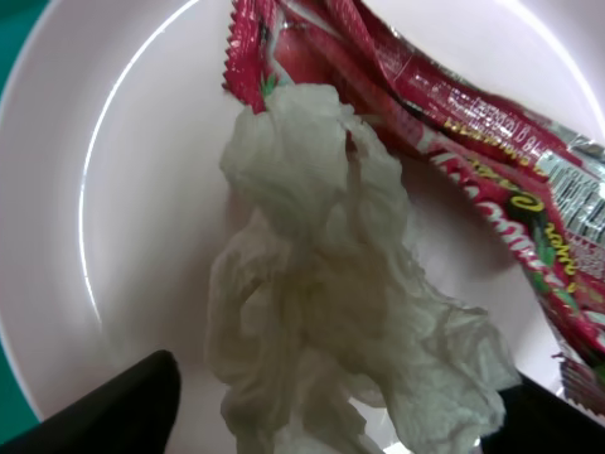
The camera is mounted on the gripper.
Operator: Sideways distance, fingertips to the round white plate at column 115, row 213, in millimeters? A rough figure will do.
Robot: 58 to the left
Operator: how far forward along the approach axis is the round white plate relative to the finger tips
Answer in millimeters. A rough figure will do. Just the number.
Robot: 32
